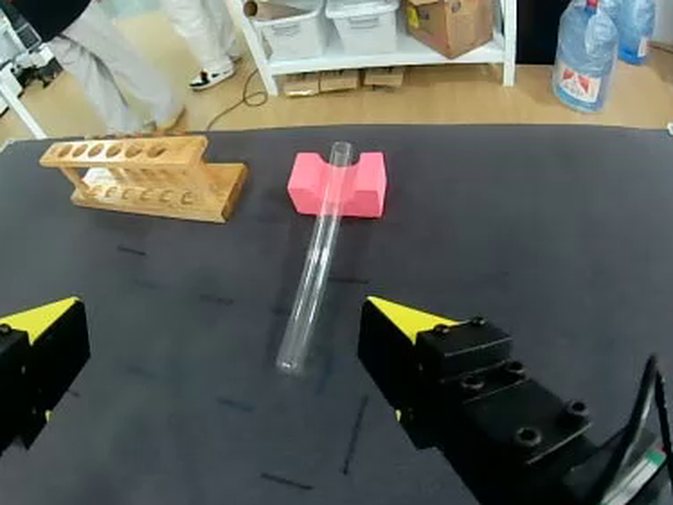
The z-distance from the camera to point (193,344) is 29.5 cm.
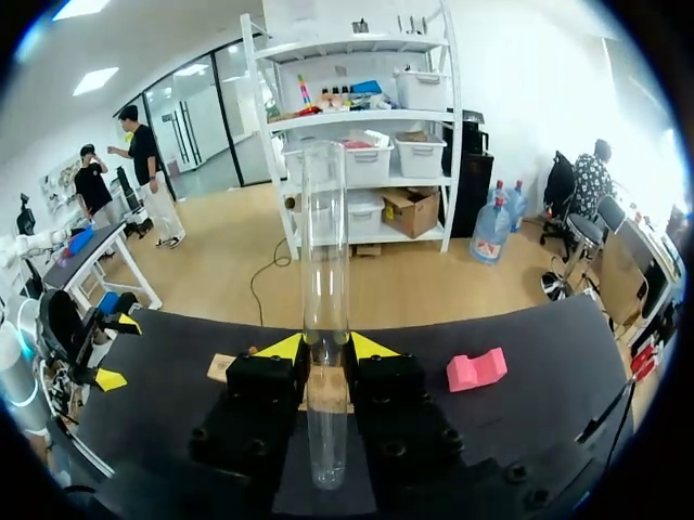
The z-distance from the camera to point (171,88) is 234.0 cm.
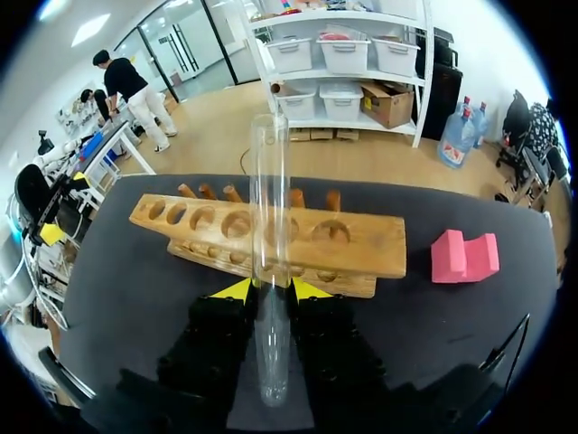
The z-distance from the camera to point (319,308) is 8.2 cm.
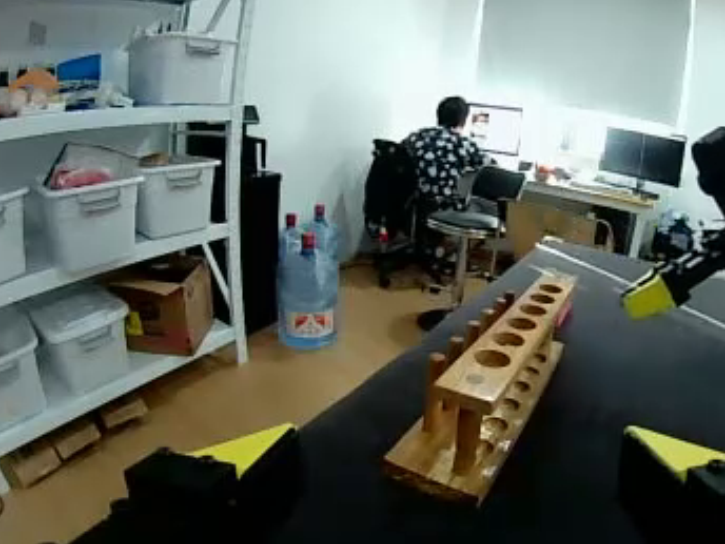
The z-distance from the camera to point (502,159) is 276.2 cm.
